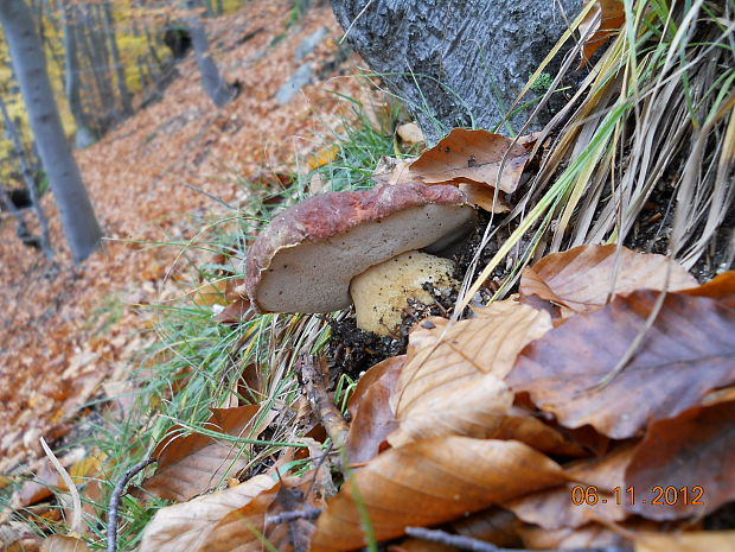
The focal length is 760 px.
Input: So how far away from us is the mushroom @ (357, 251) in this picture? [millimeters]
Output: 388 millimetres
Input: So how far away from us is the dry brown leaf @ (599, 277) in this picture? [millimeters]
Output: 324 millimetres
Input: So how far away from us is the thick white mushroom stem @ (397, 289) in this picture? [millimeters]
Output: 411 millimetres
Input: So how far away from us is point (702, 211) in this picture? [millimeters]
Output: 328 millimetres
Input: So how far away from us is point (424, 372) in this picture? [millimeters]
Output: 305 millimetres
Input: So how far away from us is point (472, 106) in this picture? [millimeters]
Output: 493 millimetres
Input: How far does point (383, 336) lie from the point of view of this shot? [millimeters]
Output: 414 millimetres
